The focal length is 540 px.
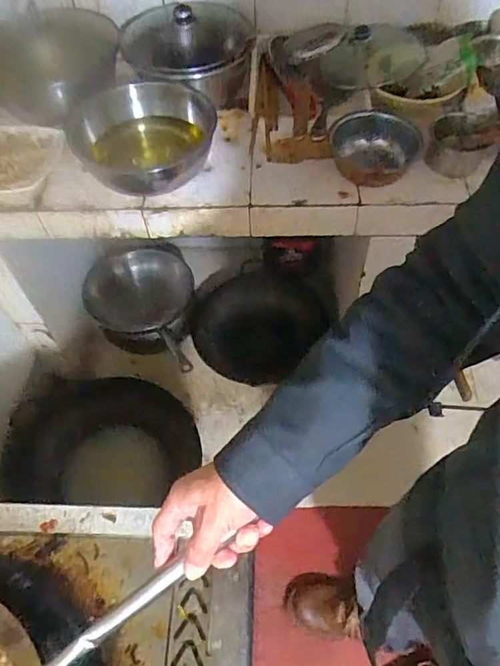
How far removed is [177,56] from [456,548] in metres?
1.129

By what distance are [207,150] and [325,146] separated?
0.235 metres

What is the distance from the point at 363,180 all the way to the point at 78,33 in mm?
654

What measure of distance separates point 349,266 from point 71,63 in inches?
38.17

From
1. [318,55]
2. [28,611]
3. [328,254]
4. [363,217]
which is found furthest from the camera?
[328,254]

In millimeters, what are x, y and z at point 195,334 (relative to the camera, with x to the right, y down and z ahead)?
(-165, 5, 1607)

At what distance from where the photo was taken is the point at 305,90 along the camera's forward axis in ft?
3.493

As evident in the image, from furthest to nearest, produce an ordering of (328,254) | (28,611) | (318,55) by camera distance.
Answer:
(328,254)
(318,55)
(28,611)

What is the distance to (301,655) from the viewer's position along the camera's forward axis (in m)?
1.218

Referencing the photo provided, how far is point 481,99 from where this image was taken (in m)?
1.053

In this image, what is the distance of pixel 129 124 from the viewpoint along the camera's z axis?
1.049 meters

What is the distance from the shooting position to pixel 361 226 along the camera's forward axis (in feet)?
3.336

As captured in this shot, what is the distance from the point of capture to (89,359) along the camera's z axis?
4.880 feet

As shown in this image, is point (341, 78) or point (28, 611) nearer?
point (28, 611)

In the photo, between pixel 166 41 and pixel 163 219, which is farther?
pixel 166 41

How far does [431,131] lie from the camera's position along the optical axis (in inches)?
40.62

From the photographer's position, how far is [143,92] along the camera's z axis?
3.340ft

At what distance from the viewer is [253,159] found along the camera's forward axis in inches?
40.53

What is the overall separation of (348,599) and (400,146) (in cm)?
95.4

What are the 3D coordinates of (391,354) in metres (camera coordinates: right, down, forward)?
(0.108, 0.017, 0.409)

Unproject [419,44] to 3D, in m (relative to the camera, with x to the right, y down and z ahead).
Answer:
(0.365, -0.620, 1.150)

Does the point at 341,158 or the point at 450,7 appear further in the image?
the point at 450,7

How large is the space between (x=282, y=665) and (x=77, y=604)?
0.763 m
